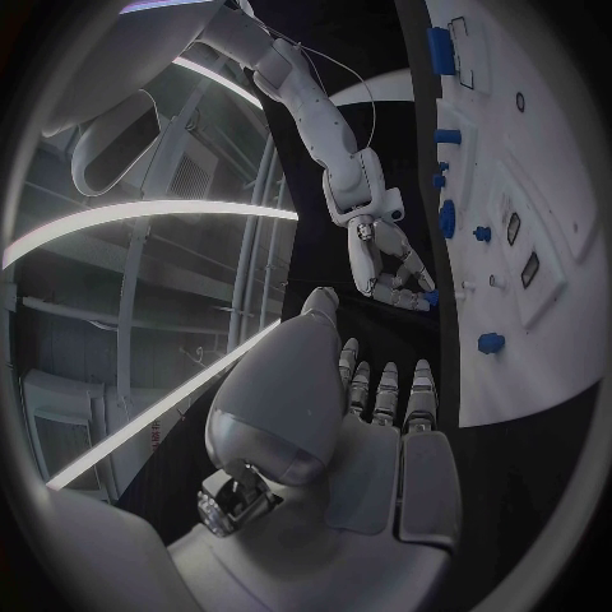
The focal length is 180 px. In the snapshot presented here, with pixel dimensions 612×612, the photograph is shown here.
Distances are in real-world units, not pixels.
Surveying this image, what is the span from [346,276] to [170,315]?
225.5 cm

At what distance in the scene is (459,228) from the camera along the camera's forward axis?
0.214 meters

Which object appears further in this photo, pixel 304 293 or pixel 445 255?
pixel 304 293

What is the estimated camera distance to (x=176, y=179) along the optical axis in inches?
68.05

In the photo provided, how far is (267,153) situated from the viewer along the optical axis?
8.919 ft

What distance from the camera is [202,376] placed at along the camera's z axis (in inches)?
56.62

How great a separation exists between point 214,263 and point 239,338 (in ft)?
3.116

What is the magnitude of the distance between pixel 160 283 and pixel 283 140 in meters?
2.002

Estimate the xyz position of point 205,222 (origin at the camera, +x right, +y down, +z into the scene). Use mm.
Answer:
(-1478, -969, 2164)

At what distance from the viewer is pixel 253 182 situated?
9.020 ft

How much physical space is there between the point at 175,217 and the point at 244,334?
5.309ft

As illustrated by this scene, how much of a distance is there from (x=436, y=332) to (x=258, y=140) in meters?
3.653

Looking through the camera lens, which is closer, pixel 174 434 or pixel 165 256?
pixel 174 434

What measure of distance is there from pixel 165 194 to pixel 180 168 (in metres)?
0.394

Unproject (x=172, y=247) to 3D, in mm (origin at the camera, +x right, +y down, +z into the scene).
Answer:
(-1803, -618, 1865)

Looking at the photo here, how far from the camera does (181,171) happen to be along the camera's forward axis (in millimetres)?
1771

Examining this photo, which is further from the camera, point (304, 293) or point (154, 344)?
point (154, 344)

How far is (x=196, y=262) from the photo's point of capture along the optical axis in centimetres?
211.0

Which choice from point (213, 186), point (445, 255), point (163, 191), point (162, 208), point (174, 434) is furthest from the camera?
point (213, 186)

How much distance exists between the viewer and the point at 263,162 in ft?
8.921

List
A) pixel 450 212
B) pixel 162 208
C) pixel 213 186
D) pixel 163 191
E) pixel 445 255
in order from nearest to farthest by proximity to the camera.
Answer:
pixel 450 212 → pixel 445 255 → pixel 162 208 → pixel 163 191 → pixel 213 186

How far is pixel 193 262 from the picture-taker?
2071mm

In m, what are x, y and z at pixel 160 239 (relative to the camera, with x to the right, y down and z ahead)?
(-1.932, -0.699, 1.727)
